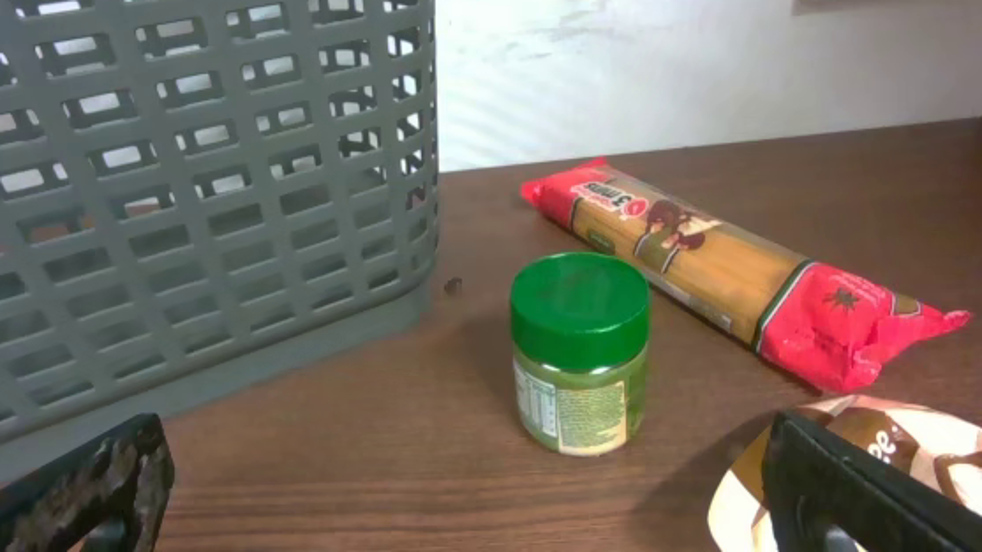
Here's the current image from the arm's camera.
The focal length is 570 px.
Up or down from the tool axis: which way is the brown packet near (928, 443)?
down
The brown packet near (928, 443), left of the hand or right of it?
right
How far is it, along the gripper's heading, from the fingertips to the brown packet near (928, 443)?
about 4.3 in
